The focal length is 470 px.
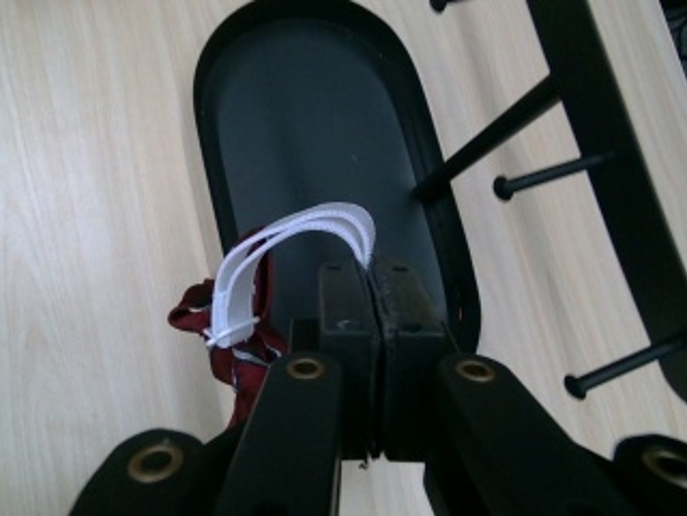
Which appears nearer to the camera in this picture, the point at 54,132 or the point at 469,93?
the point at 54,132

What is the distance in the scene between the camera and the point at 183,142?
0.32m

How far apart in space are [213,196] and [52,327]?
0.13 m

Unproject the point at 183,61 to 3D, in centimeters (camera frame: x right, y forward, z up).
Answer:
(-11.4, 32.4, 14.0)

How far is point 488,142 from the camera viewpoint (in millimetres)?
236

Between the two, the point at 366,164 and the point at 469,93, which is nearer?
the point at 366,164

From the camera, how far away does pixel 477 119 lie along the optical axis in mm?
365

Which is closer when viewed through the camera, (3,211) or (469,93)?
(3,211)

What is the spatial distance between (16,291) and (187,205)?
0.12 m

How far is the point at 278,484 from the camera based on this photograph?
0.05 metres

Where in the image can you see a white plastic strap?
(232, 297)

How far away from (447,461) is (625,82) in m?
0.43

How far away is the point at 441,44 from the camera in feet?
1.21

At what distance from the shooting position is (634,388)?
36.2cm

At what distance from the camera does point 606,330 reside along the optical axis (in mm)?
364

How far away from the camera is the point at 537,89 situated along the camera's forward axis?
0.19 metres

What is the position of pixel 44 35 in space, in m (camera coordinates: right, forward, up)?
(-0.206, 0.307, 0.153)

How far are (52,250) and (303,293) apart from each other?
0.17 m
